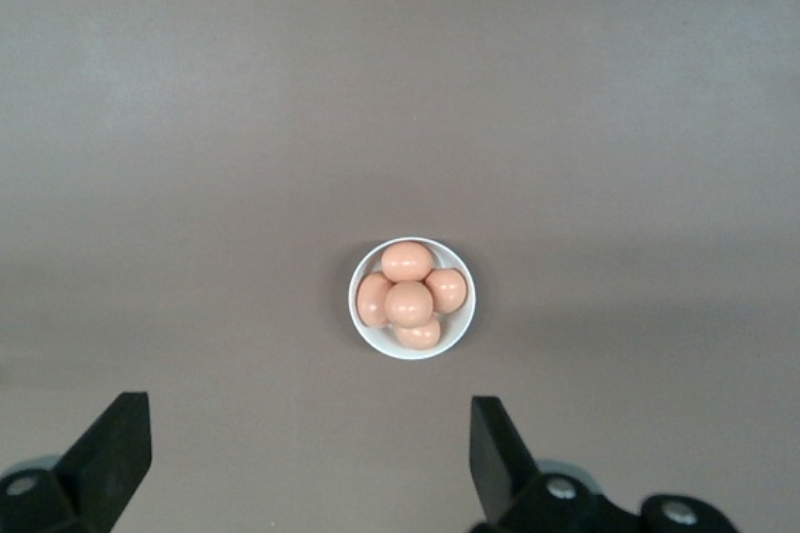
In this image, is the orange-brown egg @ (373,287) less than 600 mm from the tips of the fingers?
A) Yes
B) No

A) Yes

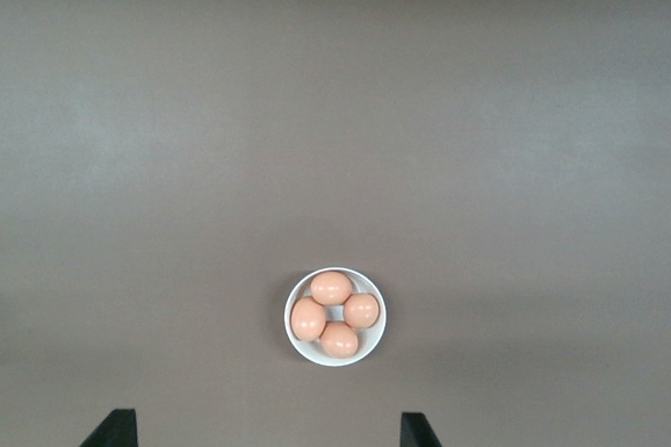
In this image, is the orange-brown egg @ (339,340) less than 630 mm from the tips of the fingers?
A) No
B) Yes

B) Yes

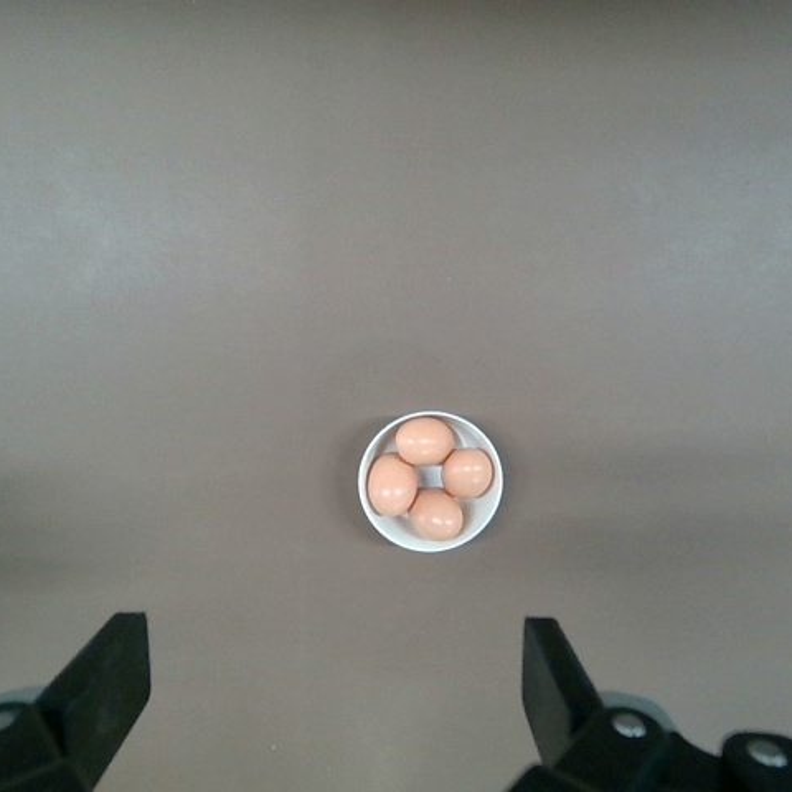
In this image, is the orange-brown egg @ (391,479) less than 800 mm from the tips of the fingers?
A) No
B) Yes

B) Yes

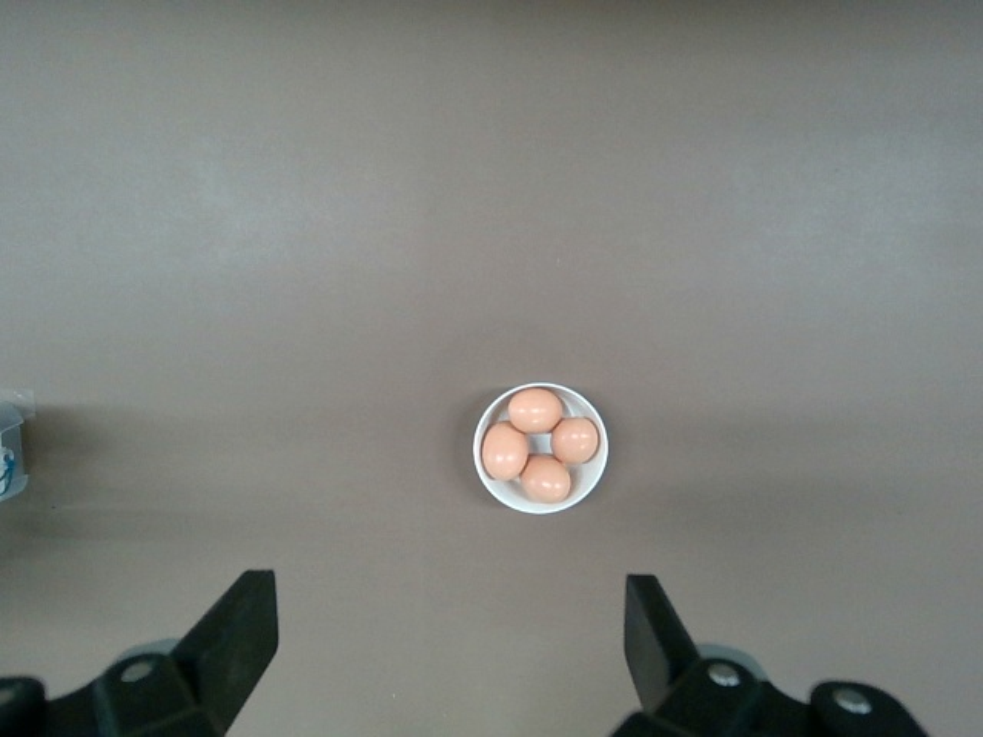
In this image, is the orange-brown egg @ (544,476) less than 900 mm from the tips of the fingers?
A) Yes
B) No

A) Yes

